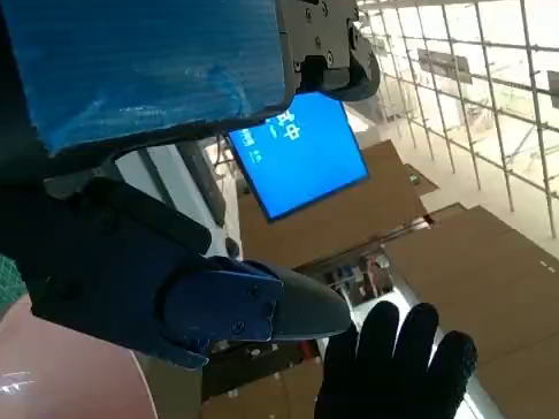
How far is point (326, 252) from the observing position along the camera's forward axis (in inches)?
156.68

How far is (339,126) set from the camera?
1.295 metres

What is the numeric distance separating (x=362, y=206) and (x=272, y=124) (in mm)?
3017

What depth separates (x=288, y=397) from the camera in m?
2.333

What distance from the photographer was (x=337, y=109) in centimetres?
128.0

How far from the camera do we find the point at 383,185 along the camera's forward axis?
167.22 inches

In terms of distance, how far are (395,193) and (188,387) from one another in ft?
8.372

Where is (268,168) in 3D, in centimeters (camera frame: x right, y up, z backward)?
(-3.0, 11.8, -129.2)

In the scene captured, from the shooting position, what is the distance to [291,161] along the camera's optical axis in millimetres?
1298

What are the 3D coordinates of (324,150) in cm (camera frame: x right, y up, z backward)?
(13.3, 17.3, -130.5)

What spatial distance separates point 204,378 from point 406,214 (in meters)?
2.290

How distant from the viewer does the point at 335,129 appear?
129.4 cm

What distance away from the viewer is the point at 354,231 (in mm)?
4046

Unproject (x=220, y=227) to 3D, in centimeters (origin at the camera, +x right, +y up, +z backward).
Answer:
(-16.3, -4.8, -125.8)

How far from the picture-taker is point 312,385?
2.360m
